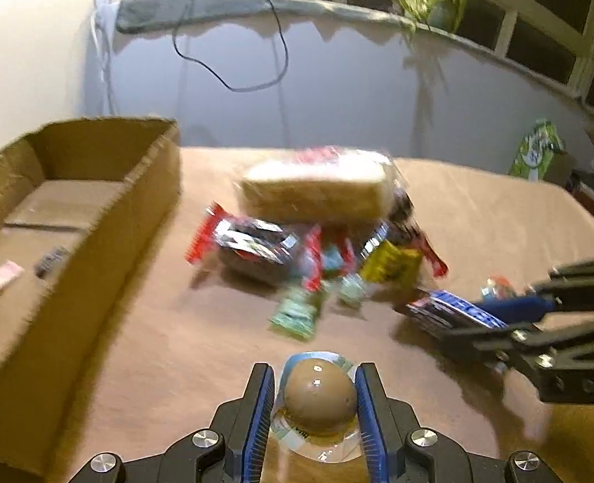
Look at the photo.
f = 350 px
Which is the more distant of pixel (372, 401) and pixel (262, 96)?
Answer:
Pixel (262, 96).
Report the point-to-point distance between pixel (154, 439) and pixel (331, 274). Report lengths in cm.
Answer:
13.3cm.
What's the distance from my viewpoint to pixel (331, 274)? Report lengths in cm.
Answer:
20.3cm.
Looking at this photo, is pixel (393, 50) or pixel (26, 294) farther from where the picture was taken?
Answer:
Pixel (393, 50).
